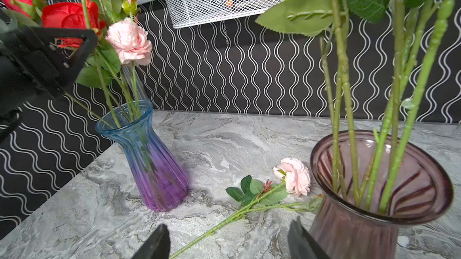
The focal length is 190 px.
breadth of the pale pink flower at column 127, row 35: 0.06 metres
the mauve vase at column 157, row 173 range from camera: 0.38 metres
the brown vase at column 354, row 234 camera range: 0.17 metres
